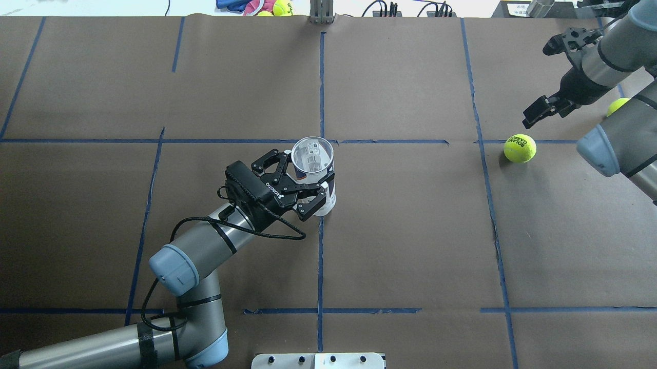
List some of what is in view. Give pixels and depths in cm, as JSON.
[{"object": "aluminium frame post", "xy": [321, 11], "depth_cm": 99.1}, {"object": "metal cup", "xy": [537, 8], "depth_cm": 108.1}, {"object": "spare tennis balls on desk", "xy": [281, 7], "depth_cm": 111.3}, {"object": "pink cloth", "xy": [268, 5], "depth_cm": 115.4}, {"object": "blue cloth", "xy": [234, 6], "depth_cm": 117.7}, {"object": "black cable connectors", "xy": [443, 10], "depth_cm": 112.2}]
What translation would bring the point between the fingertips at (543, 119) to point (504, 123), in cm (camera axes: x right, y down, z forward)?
-1.8, -1.3, 13.7
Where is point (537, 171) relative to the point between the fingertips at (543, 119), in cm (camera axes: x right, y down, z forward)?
3.5, 11.2, 8.3
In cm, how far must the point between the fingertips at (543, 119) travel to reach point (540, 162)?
14.4
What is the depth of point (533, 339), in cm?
73.8
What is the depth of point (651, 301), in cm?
76.7
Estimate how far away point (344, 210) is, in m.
0.83
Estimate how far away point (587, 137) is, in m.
0.57
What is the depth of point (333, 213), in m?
0.83
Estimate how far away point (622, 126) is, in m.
0.53
